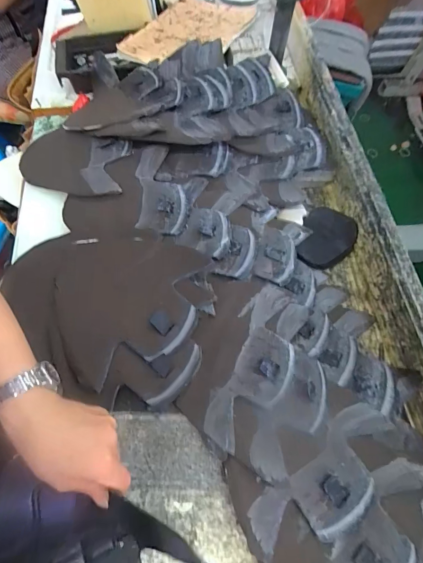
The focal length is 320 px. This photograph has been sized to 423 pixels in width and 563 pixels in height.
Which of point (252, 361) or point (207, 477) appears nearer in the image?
point (207, 477)

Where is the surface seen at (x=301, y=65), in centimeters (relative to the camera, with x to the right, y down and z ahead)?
(18.8, -45.8, 68.9)

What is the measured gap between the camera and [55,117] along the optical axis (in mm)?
602

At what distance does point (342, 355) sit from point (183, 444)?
0.782 ft

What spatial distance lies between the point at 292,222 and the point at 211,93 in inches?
10.15

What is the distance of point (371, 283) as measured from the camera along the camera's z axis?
19.46 inches

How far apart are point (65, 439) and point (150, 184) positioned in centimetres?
37.3

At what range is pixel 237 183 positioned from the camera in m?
0.53

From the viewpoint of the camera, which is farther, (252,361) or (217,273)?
(217,273)

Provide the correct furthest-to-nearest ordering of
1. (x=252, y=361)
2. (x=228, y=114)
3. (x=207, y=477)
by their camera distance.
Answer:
(x=228, y=114)
(x=252, y=361)
(x=207, y=477)

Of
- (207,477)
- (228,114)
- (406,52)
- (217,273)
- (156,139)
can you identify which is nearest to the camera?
(207,477)

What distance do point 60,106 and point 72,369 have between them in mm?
572

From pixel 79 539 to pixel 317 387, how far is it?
0.966ft

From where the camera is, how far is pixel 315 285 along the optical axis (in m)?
0.49

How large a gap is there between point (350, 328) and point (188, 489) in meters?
0.30

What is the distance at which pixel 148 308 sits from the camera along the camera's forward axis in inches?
15.68

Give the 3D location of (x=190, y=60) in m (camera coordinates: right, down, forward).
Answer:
(-0.041, -0.411, 0.591)

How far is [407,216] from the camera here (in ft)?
7.25

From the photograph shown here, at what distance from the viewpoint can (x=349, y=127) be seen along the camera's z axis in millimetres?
551

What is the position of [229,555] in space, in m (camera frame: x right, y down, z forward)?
(0.016, 0.266, 0.322)

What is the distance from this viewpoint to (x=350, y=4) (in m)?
2.02

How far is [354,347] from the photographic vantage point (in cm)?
46.1

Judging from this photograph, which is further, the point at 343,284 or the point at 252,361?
the point at 343,284
